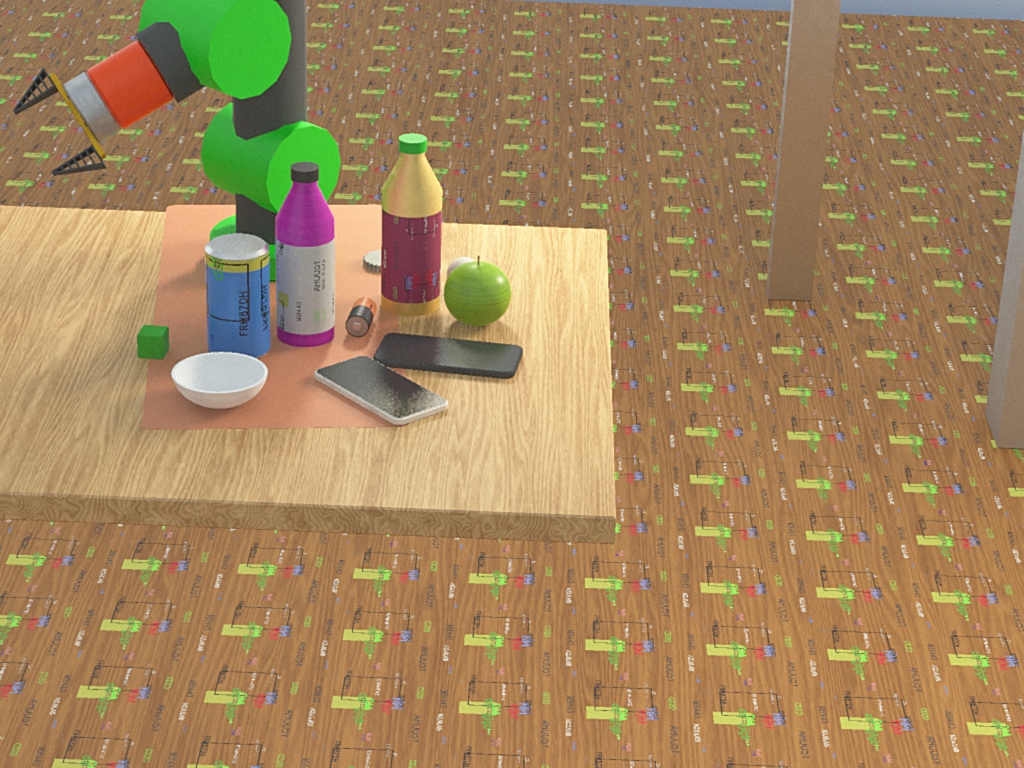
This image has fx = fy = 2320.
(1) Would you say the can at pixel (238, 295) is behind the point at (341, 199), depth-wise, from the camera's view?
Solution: no
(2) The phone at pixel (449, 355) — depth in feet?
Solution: 8.0 ft
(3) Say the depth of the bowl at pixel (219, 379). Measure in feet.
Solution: 7.8 ft
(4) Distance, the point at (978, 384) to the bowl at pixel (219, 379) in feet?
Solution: 8.5 ft
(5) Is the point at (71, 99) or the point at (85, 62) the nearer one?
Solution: the point at (71, 99)
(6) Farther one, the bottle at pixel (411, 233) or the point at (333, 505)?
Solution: the bottle at pixel (411, 233)
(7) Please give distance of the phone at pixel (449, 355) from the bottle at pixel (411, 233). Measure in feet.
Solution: 0.5 ft
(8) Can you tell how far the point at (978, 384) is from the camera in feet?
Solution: 15.3 ft
